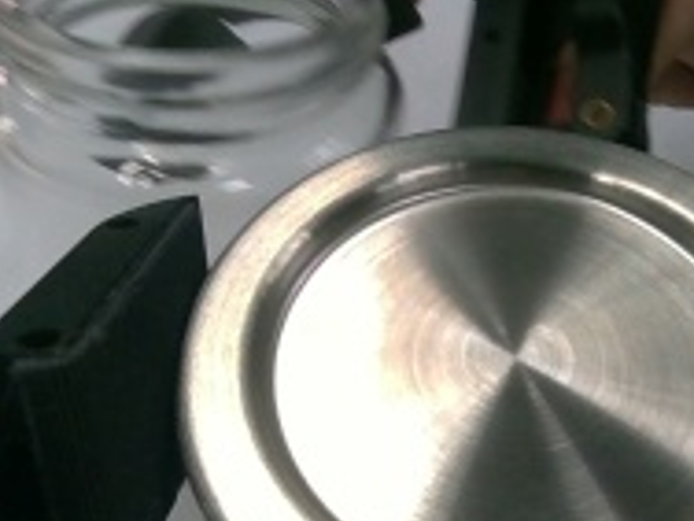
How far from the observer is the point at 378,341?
8.1cm

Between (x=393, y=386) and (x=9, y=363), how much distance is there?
3.4cm

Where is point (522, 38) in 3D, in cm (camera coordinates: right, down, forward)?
(3.3, -4.1, 15.0)

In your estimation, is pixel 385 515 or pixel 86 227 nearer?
pixel 385 515

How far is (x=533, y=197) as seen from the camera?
3.51 inches

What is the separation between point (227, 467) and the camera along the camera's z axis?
0.242ft

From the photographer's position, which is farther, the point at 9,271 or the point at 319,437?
the point at 9,271

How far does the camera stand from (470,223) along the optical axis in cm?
8.8

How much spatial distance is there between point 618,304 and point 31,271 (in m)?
0.27

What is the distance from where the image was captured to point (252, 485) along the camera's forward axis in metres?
0.07

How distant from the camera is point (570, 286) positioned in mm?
82

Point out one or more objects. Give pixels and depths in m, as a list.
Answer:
- lid (522,419): 0.074 m

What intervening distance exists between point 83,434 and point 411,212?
0.132ft

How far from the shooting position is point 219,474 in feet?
0.24

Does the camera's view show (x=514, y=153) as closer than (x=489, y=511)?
No

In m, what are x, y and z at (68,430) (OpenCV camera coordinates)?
(-0.024, 0.015, 0.074)

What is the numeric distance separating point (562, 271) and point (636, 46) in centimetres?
6.7

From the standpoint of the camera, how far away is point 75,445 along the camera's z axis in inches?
2.93
